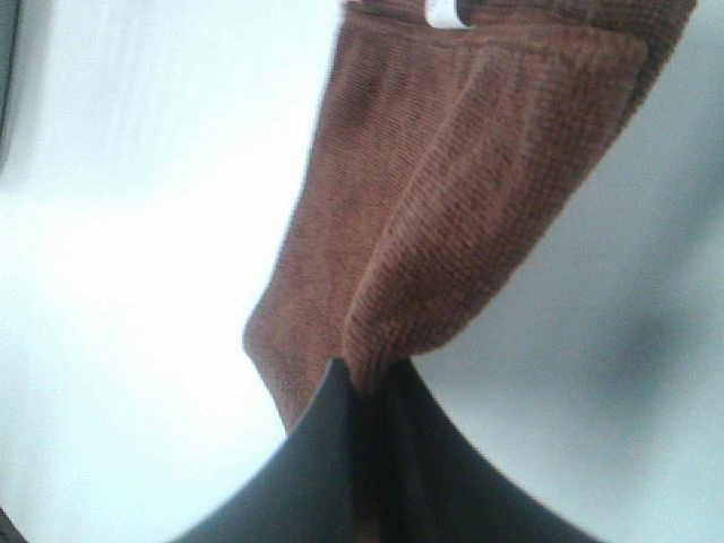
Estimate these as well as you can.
### Checking: how far is the point at (623, 285) from my camera right now? (in millimeters)
177 mm

### What is the depth value of the point at (65, 487)? (in millimeters)
369 mm

### how far away is the point at (465, 343) from the camera in this shot
(in millimeters)
207 mm

### Is the point at (511, 463) further back in the scene than the point at (709, 53)?
yes

### The point at (36, 501) or the point at (502, 318), farther from camera?
the point at (36, 501)

### Estimate the true distance between the point at (36, 501) and the point at (65, 487). (in millimeters)
42 mm

